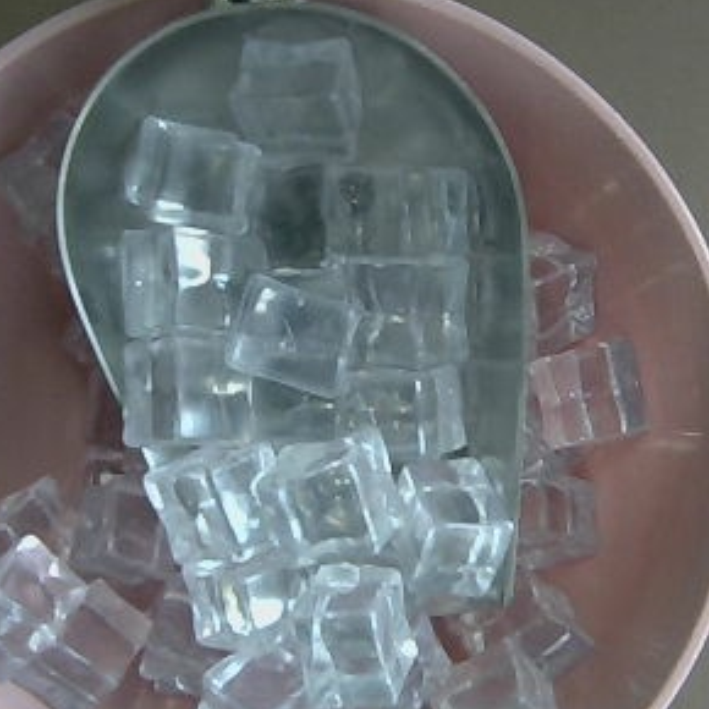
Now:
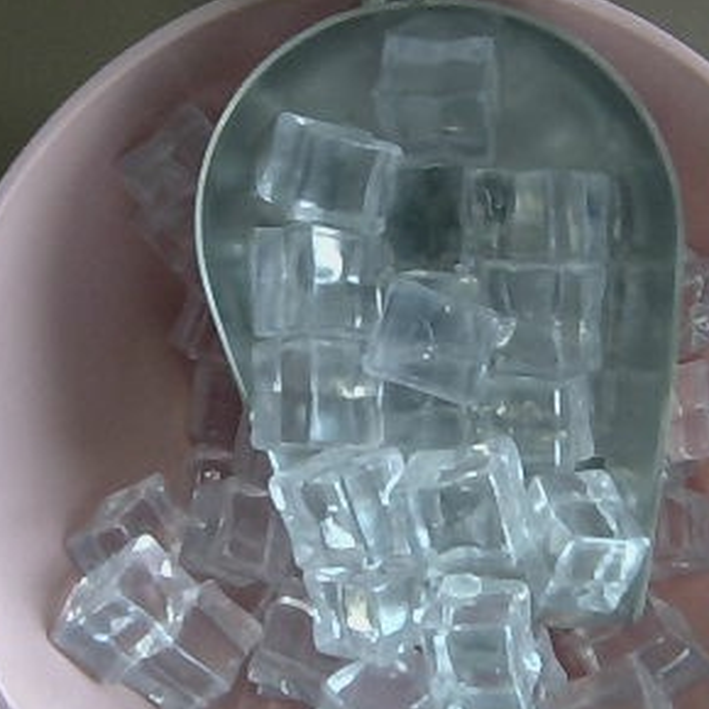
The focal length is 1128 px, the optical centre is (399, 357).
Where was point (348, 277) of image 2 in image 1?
[217, 276]
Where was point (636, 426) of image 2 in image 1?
[499, 415]
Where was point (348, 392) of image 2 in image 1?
[219, 389]
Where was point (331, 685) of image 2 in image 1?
[210, 677]
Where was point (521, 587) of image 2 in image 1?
[393, 574]
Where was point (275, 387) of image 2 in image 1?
[146, 386]
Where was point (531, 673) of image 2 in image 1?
[405, 658]
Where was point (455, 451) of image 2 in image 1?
[328, 443]
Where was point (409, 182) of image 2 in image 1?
[274, 181]
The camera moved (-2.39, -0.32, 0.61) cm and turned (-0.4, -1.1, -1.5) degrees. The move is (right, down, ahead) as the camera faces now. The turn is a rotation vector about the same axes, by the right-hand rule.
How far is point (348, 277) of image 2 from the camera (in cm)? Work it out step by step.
Match in image 1: (217, 276)
Lens distortion: small
Corrected for the turn = (217, 276) rotated by (0.4, 1.1, 1.5) degrees = (241, 264)
Shift in x = 241 - 348 = -107 px
Pixels from centre = 241 - 399 = -158 px
Depth = (focal length * move right - pixels from centre * move ahead) / shift = (1128 * (-2.39) - (-158) * 0.61) / (-107) = (-2695.92 - (-96.38)) / (-107) = -2599.54 / (-107) = 24.3 cm
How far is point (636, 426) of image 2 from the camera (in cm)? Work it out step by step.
Match in image 1: (499, 415)
Lens distortion: small
Corrected for the turn = (499, 415) rotated by (0.4, 1.1, 1.5) degrees = (519, 410)
Shift in x = 519 - 636 = -117 px
Pixels from centre = 519 - 399 = 120 px
Depth = (focal length * move right - pixels from centre * move ahead) / shift = (1128 * (-2.39) - 120 * 0.61) / (-117) = (-2695.92 - 73.2) / (-117) = -2769.12 / (-117) = 23.7 cm
